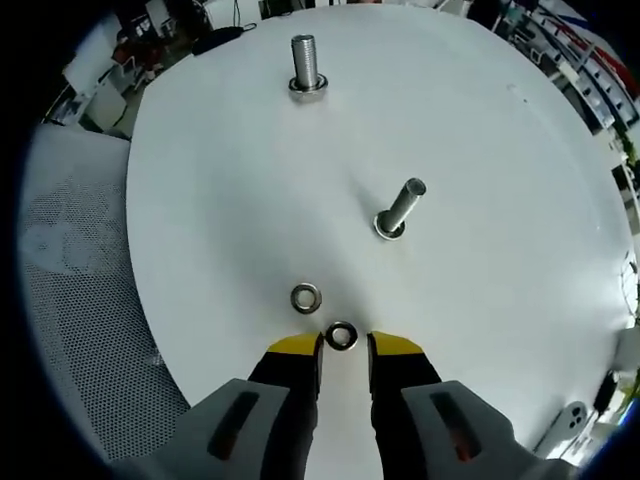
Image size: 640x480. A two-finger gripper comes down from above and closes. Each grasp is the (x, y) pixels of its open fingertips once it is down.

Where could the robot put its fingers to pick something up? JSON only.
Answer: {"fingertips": [[359, 234], [430, 194]]}

